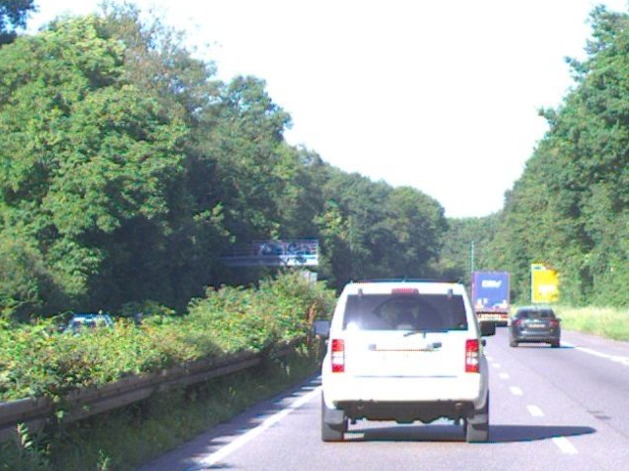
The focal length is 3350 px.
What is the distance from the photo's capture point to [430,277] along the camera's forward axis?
35558mm

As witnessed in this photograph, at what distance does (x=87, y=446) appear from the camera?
27.9 metres

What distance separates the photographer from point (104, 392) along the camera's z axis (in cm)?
2863

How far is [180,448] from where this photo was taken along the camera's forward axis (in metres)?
31.3

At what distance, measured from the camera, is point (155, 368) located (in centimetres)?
3348

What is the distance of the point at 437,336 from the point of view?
35.0 metres

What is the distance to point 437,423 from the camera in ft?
118

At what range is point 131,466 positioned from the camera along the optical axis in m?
26.9

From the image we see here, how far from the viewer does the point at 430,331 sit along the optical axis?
1380 inches
